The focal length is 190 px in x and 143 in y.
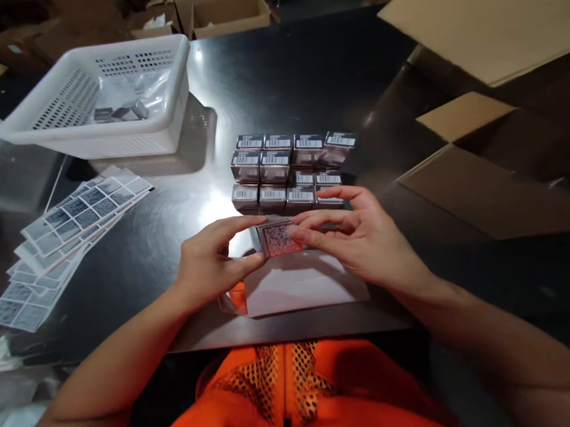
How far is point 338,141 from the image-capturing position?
0.915 feet

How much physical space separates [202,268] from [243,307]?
0.352 ft

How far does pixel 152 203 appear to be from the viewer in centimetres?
32.1

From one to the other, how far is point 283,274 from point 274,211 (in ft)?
0.488

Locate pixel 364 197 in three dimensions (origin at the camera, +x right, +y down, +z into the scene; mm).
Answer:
(70, -20, 191)

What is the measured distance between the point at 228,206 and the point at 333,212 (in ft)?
0.665

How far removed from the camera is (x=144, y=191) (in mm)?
324

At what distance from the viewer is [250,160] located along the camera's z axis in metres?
0.257

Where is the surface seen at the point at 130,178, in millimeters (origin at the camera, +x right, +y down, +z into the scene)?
(-325, -100, 337)

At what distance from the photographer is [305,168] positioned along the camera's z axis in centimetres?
31.9

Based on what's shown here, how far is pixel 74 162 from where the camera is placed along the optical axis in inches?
14.19

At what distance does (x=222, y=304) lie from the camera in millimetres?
238

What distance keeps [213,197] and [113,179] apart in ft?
0.761

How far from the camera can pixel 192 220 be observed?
31.4 centimetres

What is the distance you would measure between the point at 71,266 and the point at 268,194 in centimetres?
37.8

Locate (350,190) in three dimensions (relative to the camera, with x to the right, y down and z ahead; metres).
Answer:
(0.060, -0.029, 0.194)

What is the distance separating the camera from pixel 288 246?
0.198m
